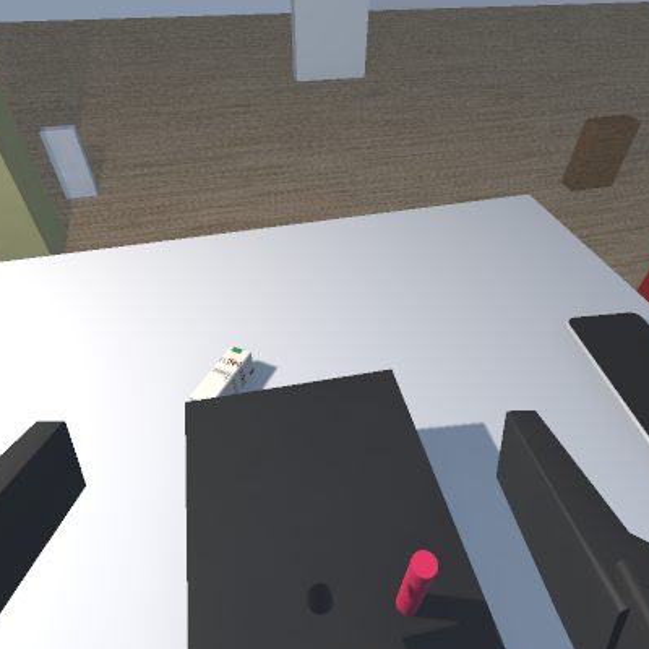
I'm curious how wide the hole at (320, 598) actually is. 1.2 cm
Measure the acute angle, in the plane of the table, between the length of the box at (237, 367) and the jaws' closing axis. 66°
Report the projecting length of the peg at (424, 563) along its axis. 4.5 cm
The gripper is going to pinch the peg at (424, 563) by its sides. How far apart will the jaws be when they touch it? 0.9 cm
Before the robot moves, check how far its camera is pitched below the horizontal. 44°
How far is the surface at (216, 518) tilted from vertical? 90°
